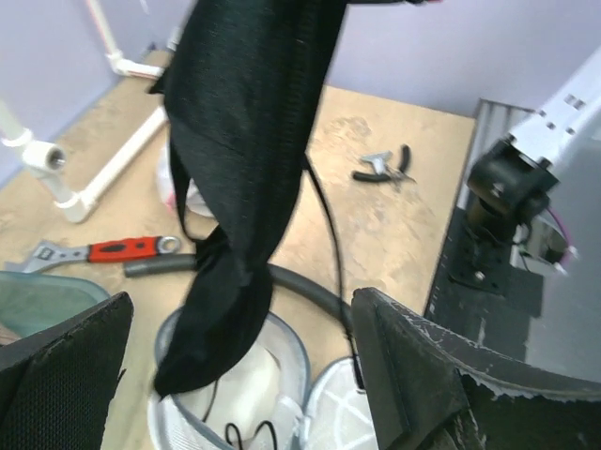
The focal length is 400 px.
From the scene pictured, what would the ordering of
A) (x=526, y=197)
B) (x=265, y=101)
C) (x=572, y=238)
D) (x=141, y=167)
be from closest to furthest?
(x=265, y=101)
(x=526, y=197)
(x=572, y=238)
(x=141, y=167)

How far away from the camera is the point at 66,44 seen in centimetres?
72.6

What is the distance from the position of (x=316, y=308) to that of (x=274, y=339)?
119 mm

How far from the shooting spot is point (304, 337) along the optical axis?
0.500m

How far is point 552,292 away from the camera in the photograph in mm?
531

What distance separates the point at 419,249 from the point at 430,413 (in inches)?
19.80

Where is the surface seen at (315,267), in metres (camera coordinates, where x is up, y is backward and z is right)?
(-0.059, -0.560, 0.020)

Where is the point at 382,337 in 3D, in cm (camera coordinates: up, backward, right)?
(-3.5, -12.7, 2.5)

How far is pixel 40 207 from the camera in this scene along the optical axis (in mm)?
625

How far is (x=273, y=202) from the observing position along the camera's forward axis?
0.161m

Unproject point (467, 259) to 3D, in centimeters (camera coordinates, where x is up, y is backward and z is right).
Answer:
(-4.6, -55.6, 22.1)

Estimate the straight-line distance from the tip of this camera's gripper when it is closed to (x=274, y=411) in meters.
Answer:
0.269

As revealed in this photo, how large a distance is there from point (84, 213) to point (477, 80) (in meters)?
0.701

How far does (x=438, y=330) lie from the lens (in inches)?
4.17

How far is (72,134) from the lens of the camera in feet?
2.408

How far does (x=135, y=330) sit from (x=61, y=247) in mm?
195

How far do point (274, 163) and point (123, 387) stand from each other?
42.9cm

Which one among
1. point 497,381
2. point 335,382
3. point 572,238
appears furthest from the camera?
point 572,238

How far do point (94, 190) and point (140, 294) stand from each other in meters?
0.202

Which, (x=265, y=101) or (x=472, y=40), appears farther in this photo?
(x=472, y=40)

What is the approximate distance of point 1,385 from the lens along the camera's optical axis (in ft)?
0.232

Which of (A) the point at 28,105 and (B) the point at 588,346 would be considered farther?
(A) the point at 28,105

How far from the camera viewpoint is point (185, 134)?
0.163 m

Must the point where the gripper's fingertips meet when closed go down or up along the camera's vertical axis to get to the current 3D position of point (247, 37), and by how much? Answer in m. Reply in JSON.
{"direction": "up", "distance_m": 0.087}

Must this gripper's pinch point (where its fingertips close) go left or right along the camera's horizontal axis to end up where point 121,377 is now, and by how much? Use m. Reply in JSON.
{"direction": "left", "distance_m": 0.196}

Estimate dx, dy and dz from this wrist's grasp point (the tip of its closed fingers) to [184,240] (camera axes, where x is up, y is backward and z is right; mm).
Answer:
(3, -440, -153)
